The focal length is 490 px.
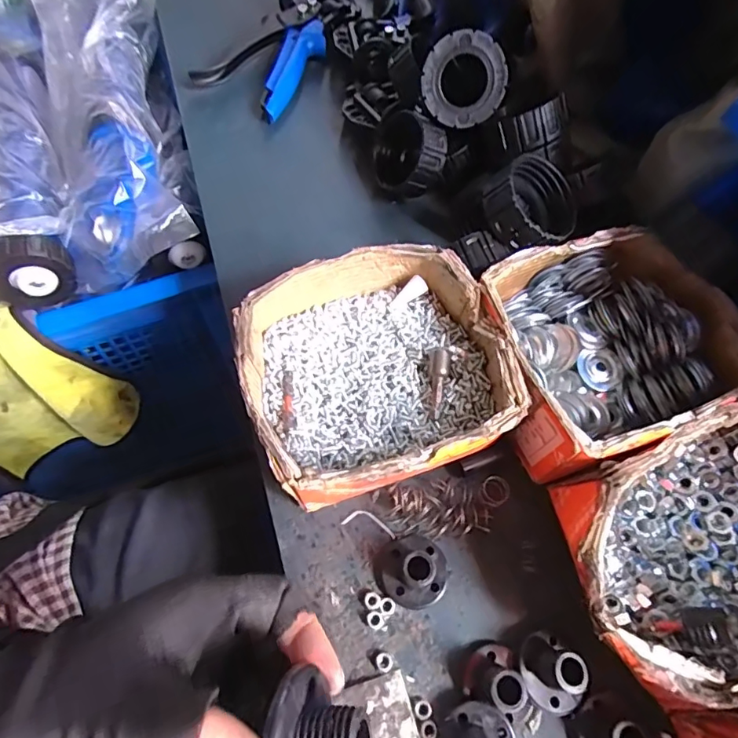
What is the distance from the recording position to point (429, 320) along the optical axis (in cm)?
36.1

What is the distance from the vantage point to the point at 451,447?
0.29 m

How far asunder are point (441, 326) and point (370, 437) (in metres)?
0.10

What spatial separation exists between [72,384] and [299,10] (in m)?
0.47

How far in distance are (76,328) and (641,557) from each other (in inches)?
20.46

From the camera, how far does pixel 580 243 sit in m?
0.35

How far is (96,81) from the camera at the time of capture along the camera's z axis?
0.54 m

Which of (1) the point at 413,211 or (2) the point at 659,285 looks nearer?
(2) the point at 659,285

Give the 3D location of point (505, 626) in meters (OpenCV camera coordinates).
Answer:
(0.085, 0.161, 0.310)

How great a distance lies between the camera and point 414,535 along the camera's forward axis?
32.9 centimetres

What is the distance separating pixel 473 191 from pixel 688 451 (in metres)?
0.25

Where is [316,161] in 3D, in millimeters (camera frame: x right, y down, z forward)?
(-54, -213, 507)

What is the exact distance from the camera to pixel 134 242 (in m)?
0.45

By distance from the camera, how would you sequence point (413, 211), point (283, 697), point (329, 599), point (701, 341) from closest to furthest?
1. point (283, 697)
2. point (329, 599)
3. point (701, 341)
4. point (413, 211)

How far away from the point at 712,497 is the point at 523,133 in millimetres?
295

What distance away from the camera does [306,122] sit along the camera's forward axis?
1.675 ft

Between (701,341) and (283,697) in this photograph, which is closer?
(283,697)

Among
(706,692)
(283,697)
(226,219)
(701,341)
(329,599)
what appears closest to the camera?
(283,697)

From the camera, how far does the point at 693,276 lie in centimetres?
34.4

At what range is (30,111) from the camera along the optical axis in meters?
0.57

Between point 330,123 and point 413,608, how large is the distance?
1.494ft

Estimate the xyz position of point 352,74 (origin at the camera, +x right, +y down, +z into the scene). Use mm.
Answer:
(-17, -301, 506)

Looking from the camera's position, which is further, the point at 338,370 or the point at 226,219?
the point at 226,219
